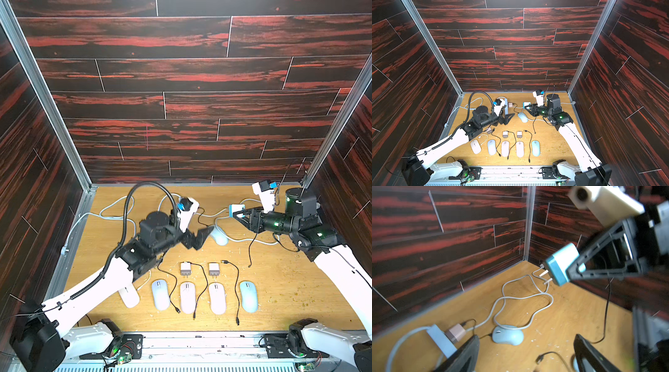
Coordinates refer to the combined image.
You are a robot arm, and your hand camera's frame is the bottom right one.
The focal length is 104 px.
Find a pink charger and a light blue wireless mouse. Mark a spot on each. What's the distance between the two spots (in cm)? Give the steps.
Pink charger: at (456, 333), depth ~ 33.2 cm
Light blue wireless mouse: at (507, 337), depth ~ 34.7 cm
Offset across the image ~ 16.4 cm
Depth offset = 34.7 - 33.2 = 1.5 cm
Straight-line distance = sqrt(offset across the image**2 + depth offset**2) = sqrt(16.4**2 + 1.5**2) = 16.5 cm
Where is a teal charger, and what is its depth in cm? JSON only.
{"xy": [560, 264], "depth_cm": 13.4}
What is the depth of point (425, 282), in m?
0.39
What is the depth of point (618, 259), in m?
0.13
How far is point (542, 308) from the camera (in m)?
0.48
